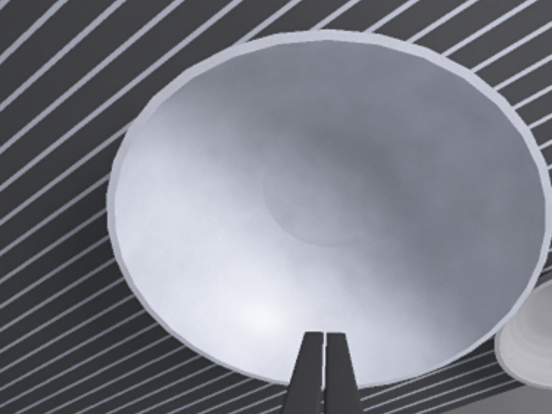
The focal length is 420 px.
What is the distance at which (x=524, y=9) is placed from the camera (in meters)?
0.161

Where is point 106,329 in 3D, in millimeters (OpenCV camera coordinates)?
(-111, 82, 303)

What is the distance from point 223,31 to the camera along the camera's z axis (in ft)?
0.608

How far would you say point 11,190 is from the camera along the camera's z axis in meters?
0.247

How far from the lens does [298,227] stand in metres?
0.231

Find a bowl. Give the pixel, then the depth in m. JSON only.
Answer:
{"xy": [330, 205], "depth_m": 0.221}

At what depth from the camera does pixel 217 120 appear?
18.6cm

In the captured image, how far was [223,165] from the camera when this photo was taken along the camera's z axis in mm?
209

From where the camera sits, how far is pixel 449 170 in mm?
190

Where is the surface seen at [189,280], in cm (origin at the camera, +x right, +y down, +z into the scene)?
(-4.2, 3.7, 21.9)

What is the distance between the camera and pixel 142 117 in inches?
5.86
